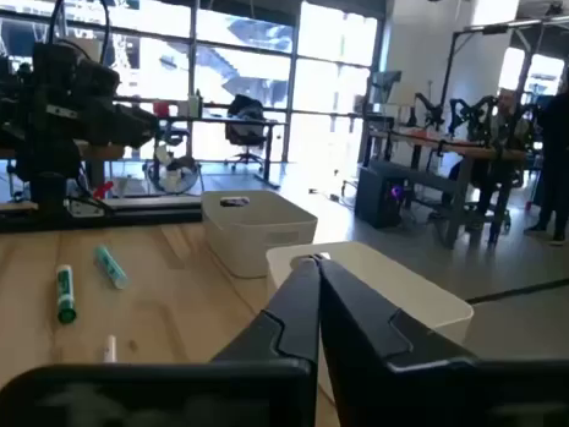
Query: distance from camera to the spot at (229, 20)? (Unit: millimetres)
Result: 4577 mm
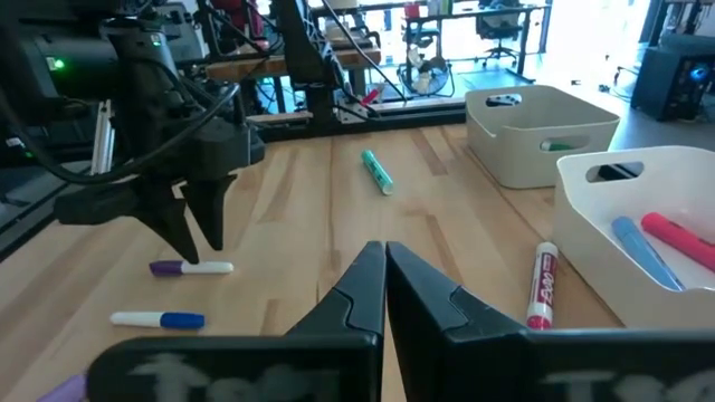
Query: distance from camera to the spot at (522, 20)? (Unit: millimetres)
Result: 4258 mm
